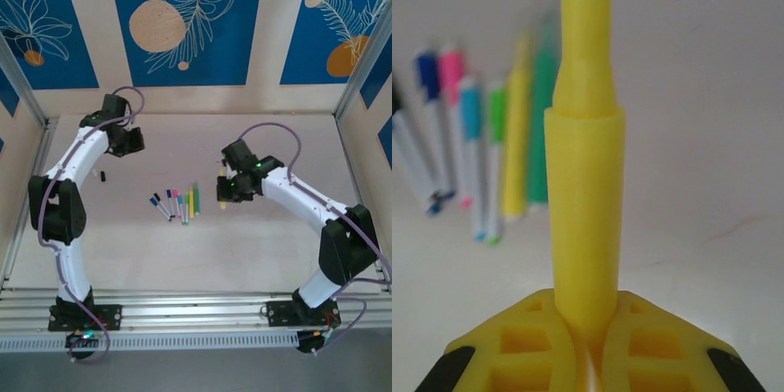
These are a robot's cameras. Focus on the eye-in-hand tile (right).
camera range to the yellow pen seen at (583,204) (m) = 0.065
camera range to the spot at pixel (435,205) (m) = 0.244
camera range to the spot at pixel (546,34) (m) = 0.203
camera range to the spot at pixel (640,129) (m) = 0.194
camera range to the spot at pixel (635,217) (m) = 0.202
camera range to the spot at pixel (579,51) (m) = 0.057
